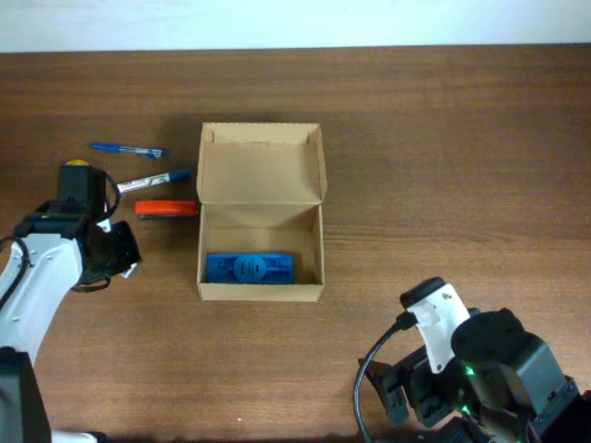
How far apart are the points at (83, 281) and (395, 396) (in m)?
0.453
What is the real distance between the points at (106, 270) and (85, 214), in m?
0.157
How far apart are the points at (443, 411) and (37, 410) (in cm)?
38.0
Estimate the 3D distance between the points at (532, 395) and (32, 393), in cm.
38.5
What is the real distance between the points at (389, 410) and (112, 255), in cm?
40.9
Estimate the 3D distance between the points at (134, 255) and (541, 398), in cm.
53.8
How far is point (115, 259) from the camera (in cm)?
77.7
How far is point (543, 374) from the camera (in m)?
0.419
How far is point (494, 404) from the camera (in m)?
0.450
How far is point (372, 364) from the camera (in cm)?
59.0
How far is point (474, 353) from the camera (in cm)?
43.7
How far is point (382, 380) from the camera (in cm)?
54.5
